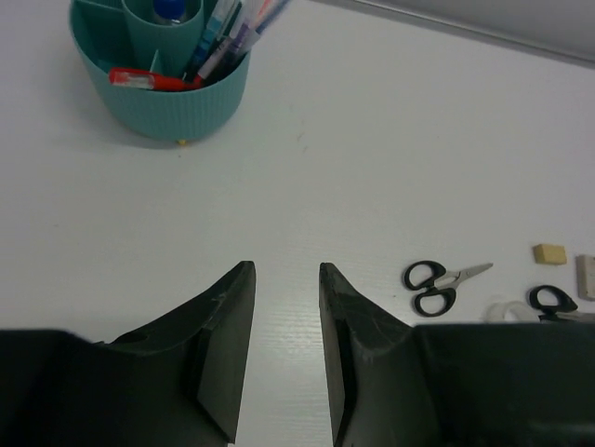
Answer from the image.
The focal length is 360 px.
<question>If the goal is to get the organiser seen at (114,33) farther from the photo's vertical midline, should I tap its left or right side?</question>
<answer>right</answer>
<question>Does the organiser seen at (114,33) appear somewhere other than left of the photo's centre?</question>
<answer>no</answer>
